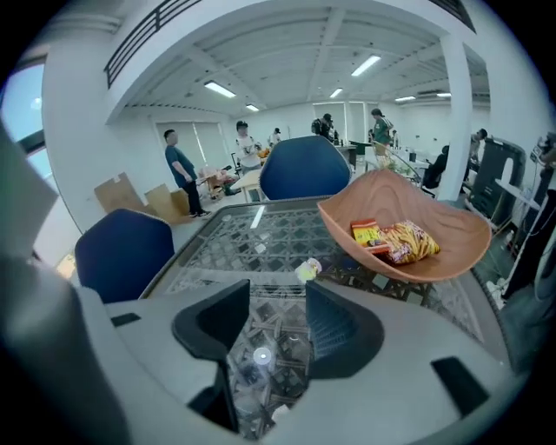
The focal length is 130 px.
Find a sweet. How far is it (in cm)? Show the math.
Location: (308, 270)
Opposite edges: (298, 279), (318, 261)
Size in pixels = √((318 − 298)² + (279 − 261)²) = 27 px
Physical size ≈ 3.7 cm
Distance from the camera = focal length × physical size / size in pixels = 130 × 3.7 / 27 = 17.8 cm
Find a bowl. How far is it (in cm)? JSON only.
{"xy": [382, 195], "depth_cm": 22.6}
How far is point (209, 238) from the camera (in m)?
0.332
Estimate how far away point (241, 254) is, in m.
0.264
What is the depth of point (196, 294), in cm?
6.9
